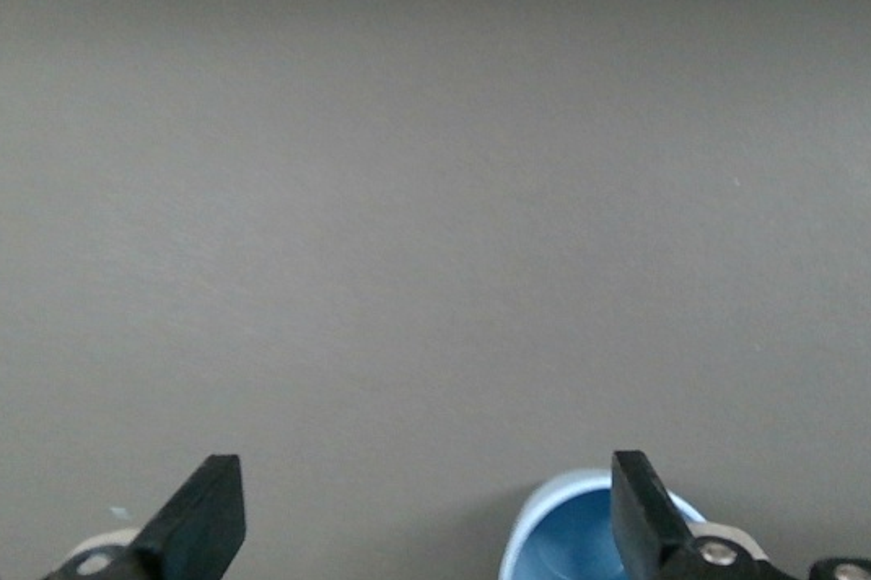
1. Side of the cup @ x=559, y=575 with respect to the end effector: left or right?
right
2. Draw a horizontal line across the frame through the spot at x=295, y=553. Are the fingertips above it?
yes
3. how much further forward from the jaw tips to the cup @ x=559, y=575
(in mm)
119
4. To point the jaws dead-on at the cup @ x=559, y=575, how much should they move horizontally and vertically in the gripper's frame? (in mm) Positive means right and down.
52, 97
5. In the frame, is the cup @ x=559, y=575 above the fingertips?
no
